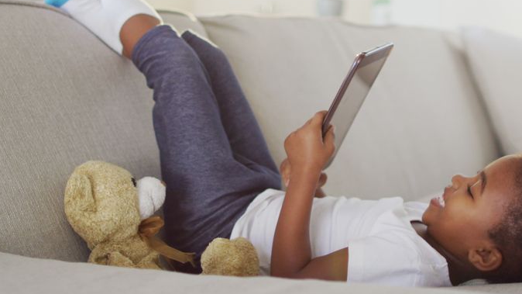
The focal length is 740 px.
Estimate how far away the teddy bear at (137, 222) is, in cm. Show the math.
Edges: (68, 223), (249, 241)
Physical size ≈ 23.8 cm
Size in the image = √((249 − 68)² + (241 − 223)²) = 182 px
Distance = focal length × physical size / size in the image = 740 × 23.8 / 182 = 96.8 cm
